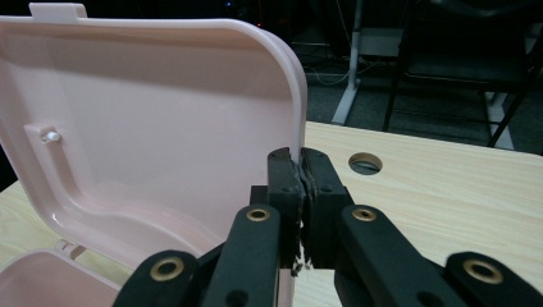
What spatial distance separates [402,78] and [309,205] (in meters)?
1.19

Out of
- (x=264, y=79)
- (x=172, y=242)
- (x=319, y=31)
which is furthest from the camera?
(x=319, y=31)

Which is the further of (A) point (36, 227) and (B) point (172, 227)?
(A) point (36, 227)

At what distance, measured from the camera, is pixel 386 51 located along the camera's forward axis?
58.97 inches

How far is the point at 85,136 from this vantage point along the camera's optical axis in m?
0.20

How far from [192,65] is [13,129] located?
6.22 inches

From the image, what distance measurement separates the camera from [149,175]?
0.622 ft

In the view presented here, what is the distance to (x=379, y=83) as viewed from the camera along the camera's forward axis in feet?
5.87

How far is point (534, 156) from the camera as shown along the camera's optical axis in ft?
1.32

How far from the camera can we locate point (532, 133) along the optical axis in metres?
1.35

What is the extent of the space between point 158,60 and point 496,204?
41.6 centimetres

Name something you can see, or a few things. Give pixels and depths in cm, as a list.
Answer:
- tabletop (365, 164): 43.4 cm

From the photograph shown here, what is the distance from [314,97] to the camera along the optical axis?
174.3cm

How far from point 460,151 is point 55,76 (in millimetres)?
499

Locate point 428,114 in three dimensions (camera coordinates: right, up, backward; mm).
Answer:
(857, 211, -1509)

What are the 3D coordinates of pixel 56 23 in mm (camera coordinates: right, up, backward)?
(-107, 65, -138)

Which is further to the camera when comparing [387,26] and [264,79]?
[387,26]

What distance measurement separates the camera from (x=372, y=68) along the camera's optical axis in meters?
1.86
